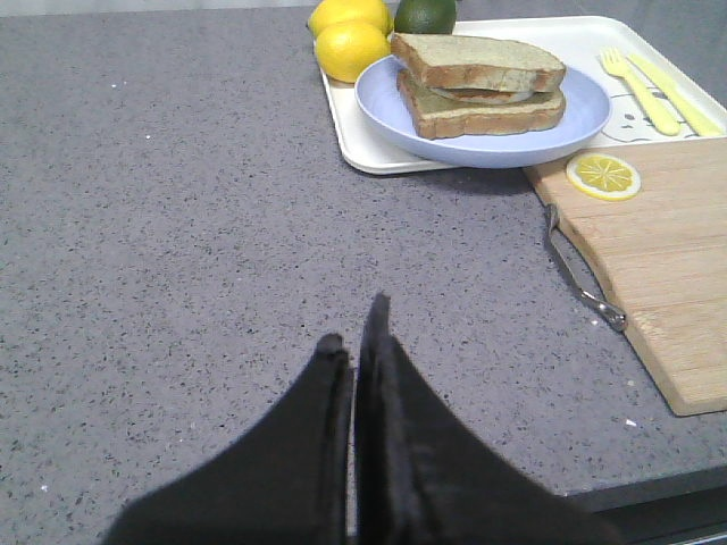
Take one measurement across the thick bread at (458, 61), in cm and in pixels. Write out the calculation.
Physical size: about 13.9 cm
Edge pixels: (400, 59), (565, 67)
Size in pixels = sqrt((565 - 400)^2 + (67 - 59)^2) = 165 px
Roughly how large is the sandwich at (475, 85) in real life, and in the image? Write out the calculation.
Physical size: about 14.6 cm
Edge pixels: (397, 85), (559, 85)
Size in pixels = 559 - 397 = 162 px
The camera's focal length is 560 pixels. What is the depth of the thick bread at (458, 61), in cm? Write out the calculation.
Distance from the camera = focal length * physical size / size in pixels = 560 * 13.9 / 165 = 47.2 cm
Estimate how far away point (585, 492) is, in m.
0.290
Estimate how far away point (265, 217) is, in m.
0.431
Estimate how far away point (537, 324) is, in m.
0.363
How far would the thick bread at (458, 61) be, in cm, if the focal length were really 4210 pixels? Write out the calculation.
Distance from the camera = focal length * physical size / size in pixels = 4210 * 13.9 / 165 = 354.7 cm
